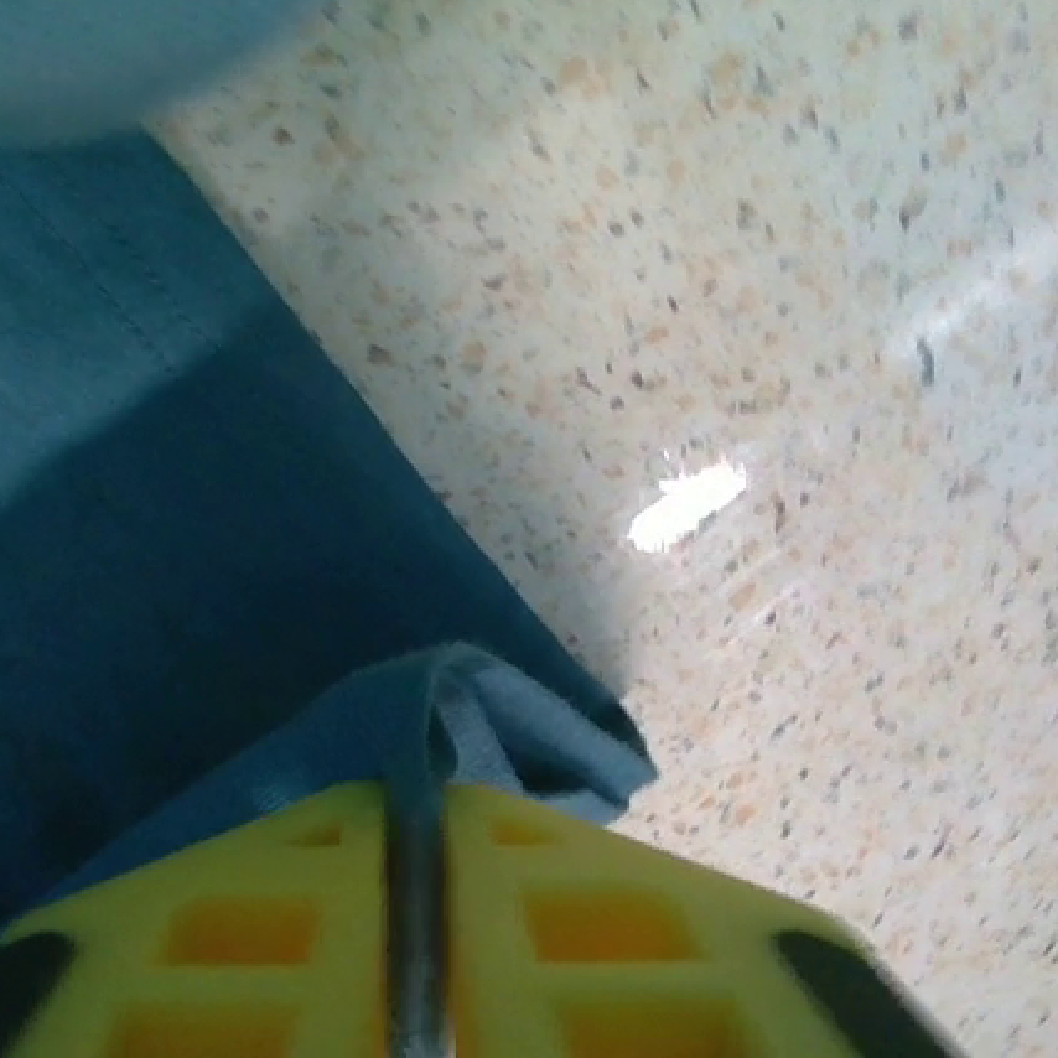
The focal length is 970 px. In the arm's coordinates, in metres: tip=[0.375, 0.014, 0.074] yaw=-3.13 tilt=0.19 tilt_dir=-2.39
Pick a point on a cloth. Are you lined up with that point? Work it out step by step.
Cloth: pixel (6, 514)
Spot straight below the gripper: (357, 570)
Error right in the image ≈ -0.051 m
Error up in the image ≈ 0.013 m
Image right, in the arm's axes = (cos(yaw), sin(yaw)) = (cos(-3.13), sin(-3.13)) = (-1.000, -0.012)
Image up, in the arm's axes = (-sin(yaw), cos(yaw)) = (0.012, -1.000)
Move = error right × image right + error up × image up = -0.051 × (-1.000, -0.012) + 0.013 × (0.012, -1.000) = (0.051, -0.012) m
New position = tip + move = (0.375, 0.014) + (0.051, -0.012) = (0.426, 0.002) m
Distance to move = √(0.051² + (-0.012)²) = 0.052 m
Lined up (within 0.02 m)? 0.052 ≥ 0.02, so no
